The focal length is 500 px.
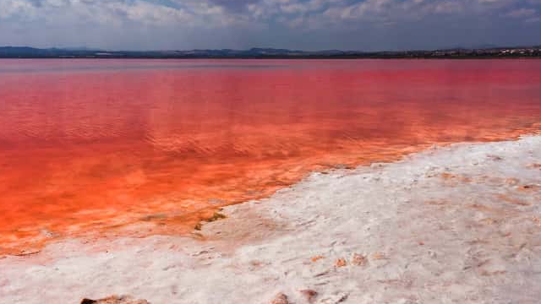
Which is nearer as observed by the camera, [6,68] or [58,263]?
[58,263]

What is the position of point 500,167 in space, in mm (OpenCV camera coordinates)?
(3792, 285, 9092)

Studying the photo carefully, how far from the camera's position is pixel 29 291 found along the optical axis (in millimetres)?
4183

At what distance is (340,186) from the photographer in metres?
7.95

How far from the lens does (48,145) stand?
1165 cm

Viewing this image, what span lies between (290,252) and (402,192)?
2726 mm

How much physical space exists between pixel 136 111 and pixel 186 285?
48.8 feet

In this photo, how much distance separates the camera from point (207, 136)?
1341 cm

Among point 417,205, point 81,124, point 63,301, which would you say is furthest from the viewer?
point 81,124

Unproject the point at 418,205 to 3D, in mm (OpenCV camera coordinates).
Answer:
(1872, 709, 6796)

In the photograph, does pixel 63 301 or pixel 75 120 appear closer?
pixel 63 301

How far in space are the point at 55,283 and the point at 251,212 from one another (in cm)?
295

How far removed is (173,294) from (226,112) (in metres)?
14.7

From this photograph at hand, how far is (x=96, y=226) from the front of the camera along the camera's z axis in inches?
242

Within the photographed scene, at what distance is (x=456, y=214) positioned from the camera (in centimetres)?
648

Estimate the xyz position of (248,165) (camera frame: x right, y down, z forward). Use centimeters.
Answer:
(-50, 27, 1004)

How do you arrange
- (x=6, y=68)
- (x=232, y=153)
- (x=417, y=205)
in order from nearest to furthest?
(x=417, y=205) → (x=232, y=153) → (x=6, y=68)

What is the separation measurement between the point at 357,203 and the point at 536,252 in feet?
6.96

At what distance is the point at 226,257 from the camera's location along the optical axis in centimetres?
516

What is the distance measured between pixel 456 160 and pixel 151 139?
7.15m

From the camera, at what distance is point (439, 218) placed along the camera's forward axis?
249 inches

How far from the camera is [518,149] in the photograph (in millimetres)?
10849

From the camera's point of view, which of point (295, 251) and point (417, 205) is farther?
point (417, 205)
